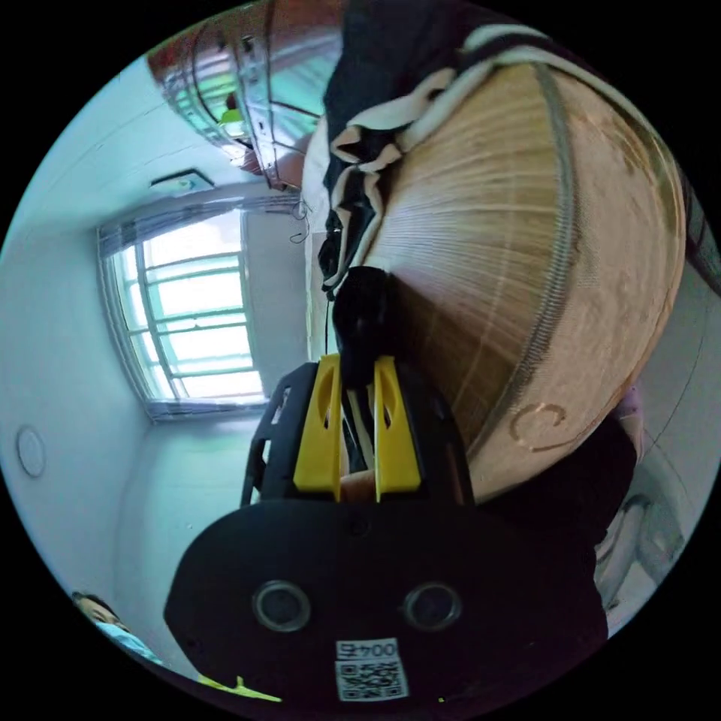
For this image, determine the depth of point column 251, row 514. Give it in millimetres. 44
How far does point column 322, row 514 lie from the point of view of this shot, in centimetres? 4.6
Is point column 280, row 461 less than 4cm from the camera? nope
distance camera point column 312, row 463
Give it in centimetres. 6.6
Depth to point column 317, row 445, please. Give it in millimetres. 71
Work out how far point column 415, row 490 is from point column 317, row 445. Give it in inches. 1.5
